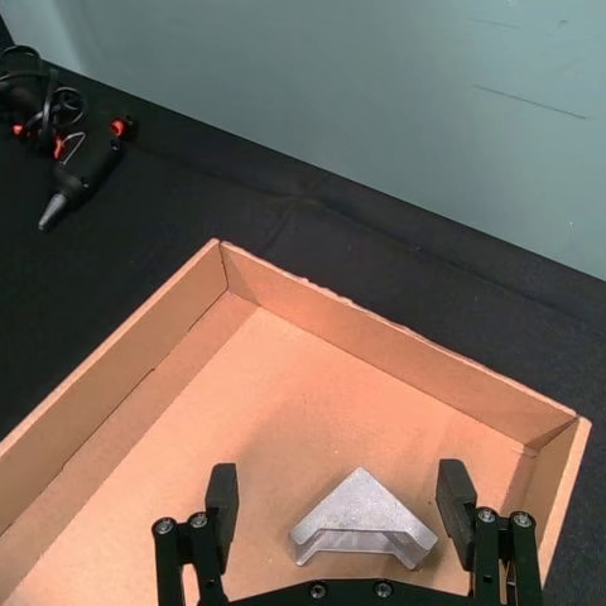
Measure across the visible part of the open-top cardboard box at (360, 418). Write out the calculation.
Real span ≈ 23.5 cm
Endpoints: (19, 426), (576, 414)
Apparent span = √((576 - 19)² + (426 - 414)²) = 557 px
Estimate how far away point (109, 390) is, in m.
0.238
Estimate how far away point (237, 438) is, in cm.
24.2
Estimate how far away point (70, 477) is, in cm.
22.8
